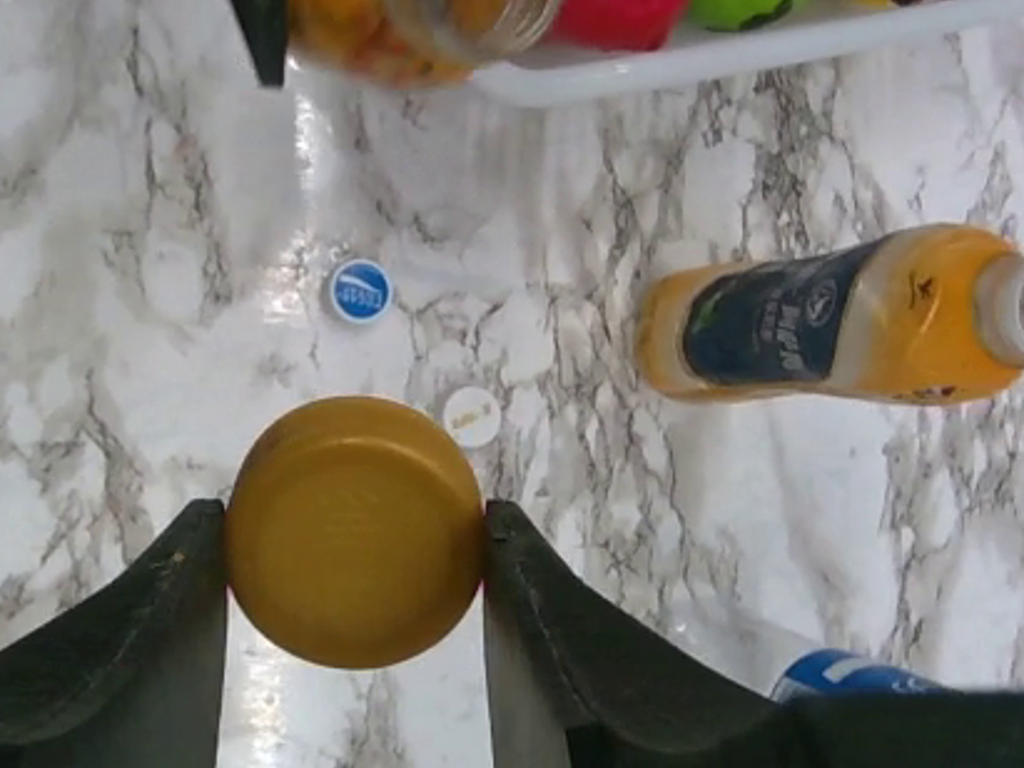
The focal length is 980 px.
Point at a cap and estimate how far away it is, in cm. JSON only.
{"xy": [357, 544], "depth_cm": 14.0}
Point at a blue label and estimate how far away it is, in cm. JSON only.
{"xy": [833, 669], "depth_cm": 38.4}
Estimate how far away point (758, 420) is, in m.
0.506
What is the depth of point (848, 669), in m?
0.381
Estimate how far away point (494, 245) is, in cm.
46.8
